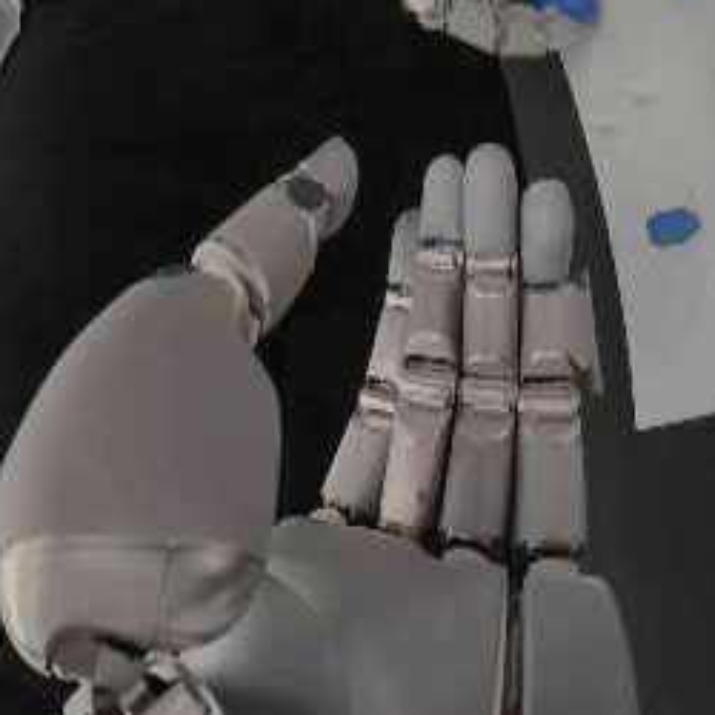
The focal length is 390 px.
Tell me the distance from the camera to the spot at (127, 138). About 31.3 in
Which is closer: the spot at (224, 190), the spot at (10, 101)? The spot at (224, 190)
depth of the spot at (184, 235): About 27.9 in
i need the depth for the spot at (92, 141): About 32.2 in
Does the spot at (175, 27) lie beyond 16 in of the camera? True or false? True
